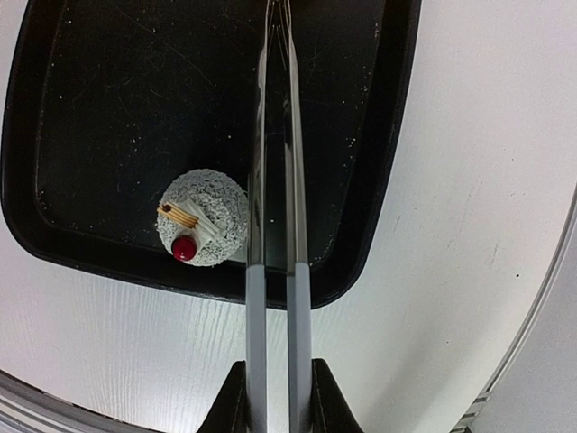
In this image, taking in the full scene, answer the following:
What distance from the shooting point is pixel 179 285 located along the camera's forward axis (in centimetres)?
17.4

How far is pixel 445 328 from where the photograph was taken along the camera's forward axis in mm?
228

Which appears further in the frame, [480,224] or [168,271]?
[480,224]

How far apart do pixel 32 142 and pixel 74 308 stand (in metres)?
0.127

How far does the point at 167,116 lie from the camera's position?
16.9 centimetres

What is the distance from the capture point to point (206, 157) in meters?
0.177

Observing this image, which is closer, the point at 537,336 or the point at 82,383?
the point at 82,383

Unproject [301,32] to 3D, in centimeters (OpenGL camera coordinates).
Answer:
(1.1, 11.0, -16.2)

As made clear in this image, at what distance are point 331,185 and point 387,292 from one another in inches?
3.57

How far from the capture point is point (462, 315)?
0.226 m

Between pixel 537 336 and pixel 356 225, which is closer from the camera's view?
pixel 356 225

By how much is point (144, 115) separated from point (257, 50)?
0.077 m

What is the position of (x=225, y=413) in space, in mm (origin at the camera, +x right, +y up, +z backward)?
(-14, -49, -65)

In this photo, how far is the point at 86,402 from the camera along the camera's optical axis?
223 millimetres

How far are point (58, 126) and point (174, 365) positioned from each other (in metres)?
0.194

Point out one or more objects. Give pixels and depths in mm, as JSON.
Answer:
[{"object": "black tray", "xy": [90, 108], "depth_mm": 162}, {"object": "white pastry", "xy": [203, 218], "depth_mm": 154}]

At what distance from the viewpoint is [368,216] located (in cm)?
17.1

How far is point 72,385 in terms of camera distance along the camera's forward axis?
0.708ft
